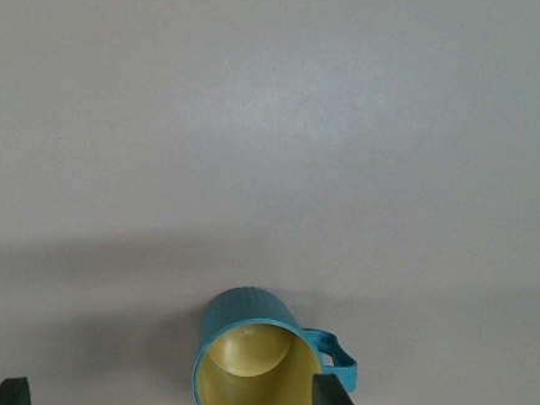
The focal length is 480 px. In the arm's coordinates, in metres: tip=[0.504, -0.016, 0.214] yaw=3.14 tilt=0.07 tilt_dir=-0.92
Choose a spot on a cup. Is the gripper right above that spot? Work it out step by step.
Cup: pixel (257, 380)
Going straight down, the gripper lands at: (198, 270)
Offset right in the picture: about 0.044 m
Offset up in the picture: about -0.084 m
Picture right, in the arm's axes = (cos(yaw), sin(yaw)) = (cos(3.14), sin(3.14)) = (-1.000, 0.002)
Picture up, in the arm's axes = (-sin(yaw), cos(yaw)) = (-0.002, -1.000)
Move = offset right * picture right + offset up * picture up = 0.044 * (-1.000, 0.002) + (-0.084) * (-0.002, -1.000) = (-0.044, 0.084) m
Target = tip + move = (0.504, -0.016) + (-0.044, 0.084) = (0.460, 0.068) m
Length of the move = sqrt((-0.044)^2 + 0.084^2) = 0.095 m
Lined up (within 0.02 m)? 0.095 >= 0.02, so no
